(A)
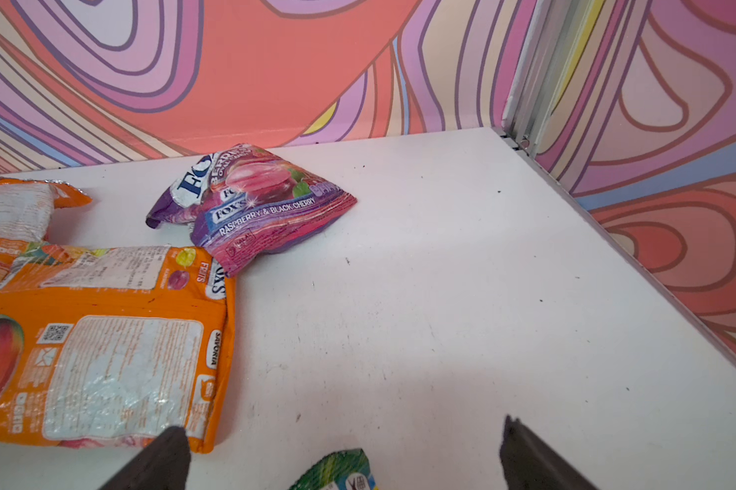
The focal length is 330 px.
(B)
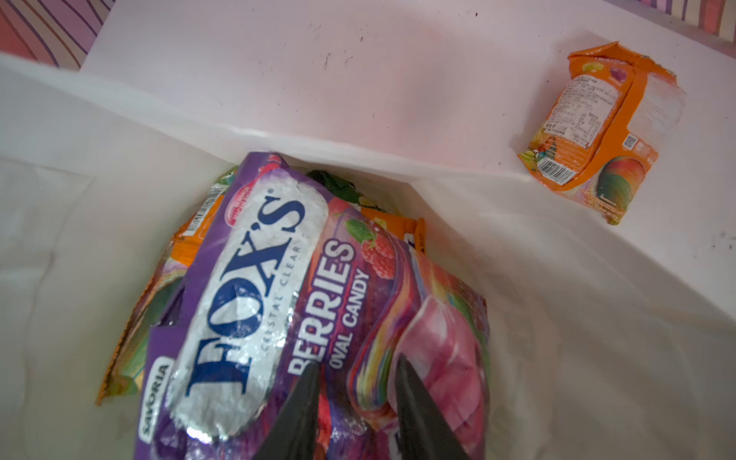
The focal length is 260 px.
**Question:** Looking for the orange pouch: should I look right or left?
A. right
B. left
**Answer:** A

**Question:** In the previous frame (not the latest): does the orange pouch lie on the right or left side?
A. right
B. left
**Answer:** B

